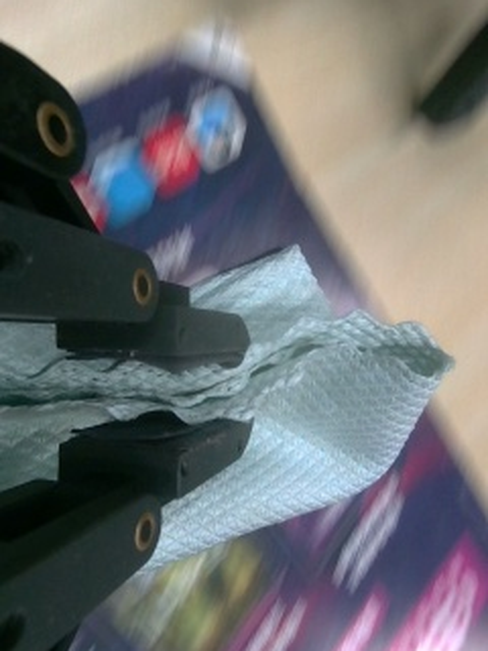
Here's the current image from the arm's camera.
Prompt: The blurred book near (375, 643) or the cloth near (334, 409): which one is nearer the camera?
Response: The cloth.

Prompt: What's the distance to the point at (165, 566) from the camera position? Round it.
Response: About 11 centimeters.

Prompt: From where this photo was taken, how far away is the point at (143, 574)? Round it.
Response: About 11 centimeters.

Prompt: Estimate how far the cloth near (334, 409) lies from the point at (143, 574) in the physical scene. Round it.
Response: About 6 centimeters.

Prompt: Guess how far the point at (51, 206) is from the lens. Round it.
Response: About 6 centimeters.

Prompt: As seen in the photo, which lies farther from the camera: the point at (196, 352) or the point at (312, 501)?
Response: The point at (312, 501).

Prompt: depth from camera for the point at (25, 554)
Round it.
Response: About 5 centimeters.

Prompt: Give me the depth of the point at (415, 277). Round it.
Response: About 16 centimeters.

